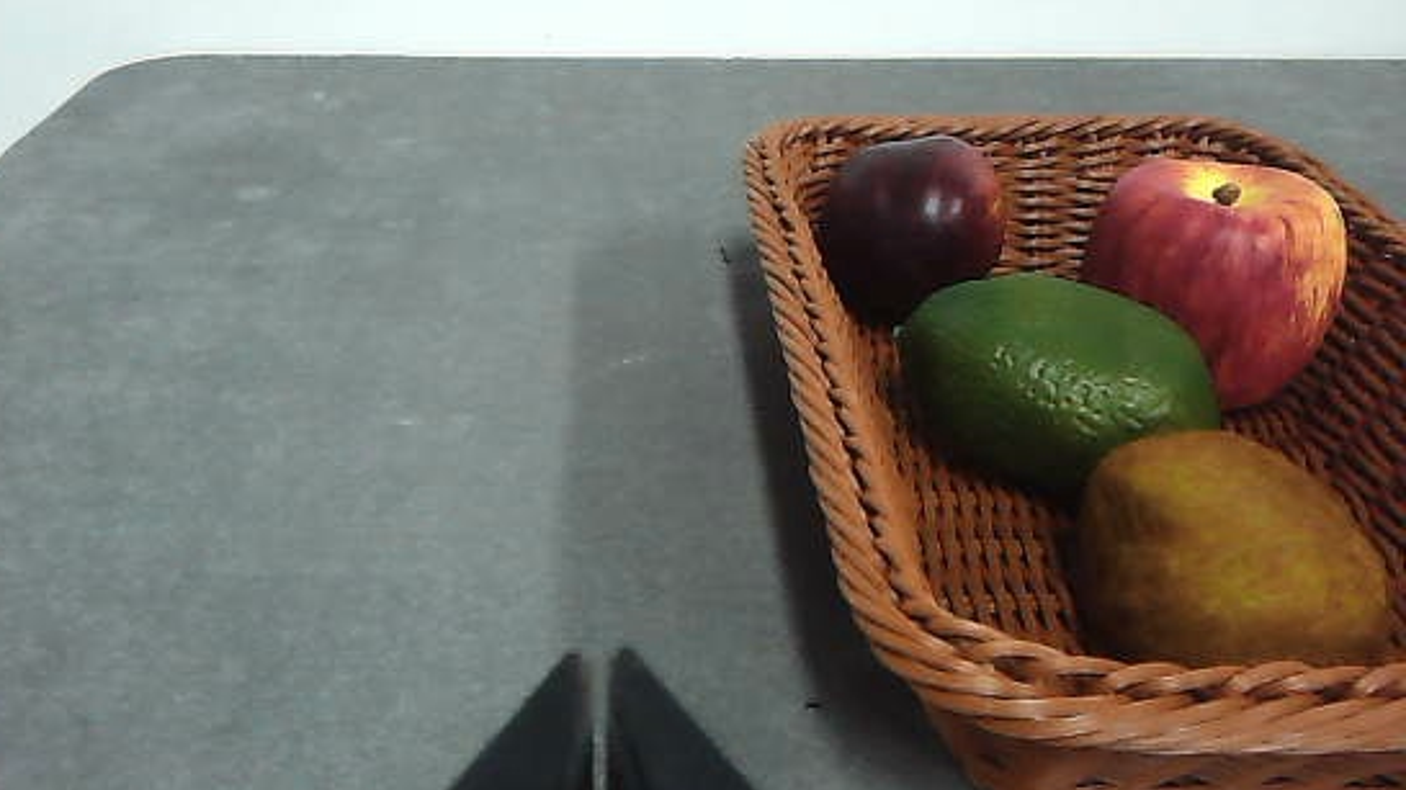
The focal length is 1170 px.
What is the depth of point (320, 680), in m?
0.280
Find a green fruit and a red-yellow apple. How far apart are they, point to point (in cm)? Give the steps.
Green fruit: at (1036, 371), depth ≈ 30.2 cm
Red-yellow apple: at (1232, 248), depth ≈ 32.4 cm
Difference across the image ≈ 7.1 cm
Depth difference = 32.4 - 30.2 = 2.2 cm
Distance = √(difference across the image² + depth difference²) = √(7.1² + 2.2²) = 7.4 cm
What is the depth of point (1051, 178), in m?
0.432
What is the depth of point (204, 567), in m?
0.314
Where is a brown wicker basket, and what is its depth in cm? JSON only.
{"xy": [946, 551], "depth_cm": 30.4}
